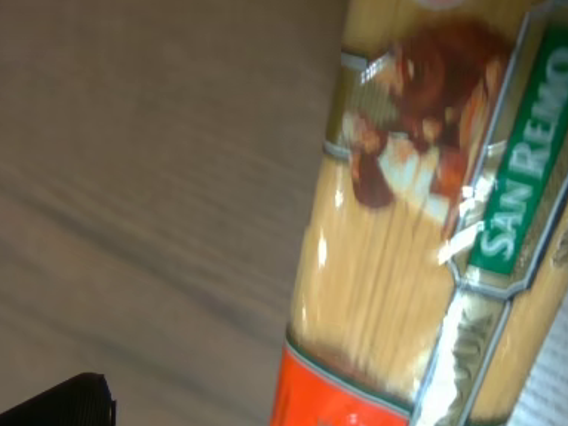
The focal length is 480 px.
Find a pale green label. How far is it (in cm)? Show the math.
Position in the image: (567, 54)
Endpoints: (508, 140), (556, 155)
Span in pixels = sqrt((556 - 508)^2 + (155 - 140)^2) = 50 px
True span ≈ 1.3 cm
Distance from the camera = focal length * true span / span in pixels = 480 * 1.3 / 50 = 12.5 cm
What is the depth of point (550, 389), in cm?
17.7
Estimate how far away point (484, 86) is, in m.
0.124
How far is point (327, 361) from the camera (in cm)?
17.0
